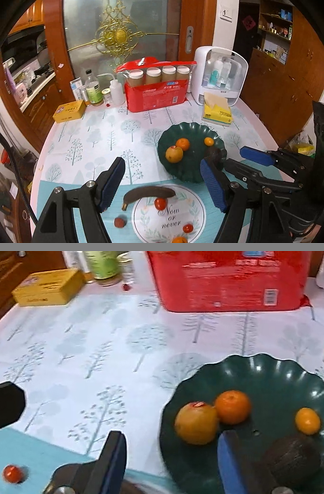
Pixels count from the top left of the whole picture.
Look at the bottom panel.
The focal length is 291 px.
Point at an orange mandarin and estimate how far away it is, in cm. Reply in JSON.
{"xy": [233, 407], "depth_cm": 35.2}
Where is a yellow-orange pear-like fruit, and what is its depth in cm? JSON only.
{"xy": [197, 424], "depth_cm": 33.1}
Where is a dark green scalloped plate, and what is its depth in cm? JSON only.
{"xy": [266, 369], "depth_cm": 41.1}
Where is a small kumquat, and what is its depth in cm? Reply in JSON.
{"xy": [307, 420], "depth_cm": 32.7}
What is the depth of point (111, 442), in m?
0.112
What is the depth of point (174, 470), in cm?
32.0
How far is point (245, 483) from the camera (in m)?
0.085
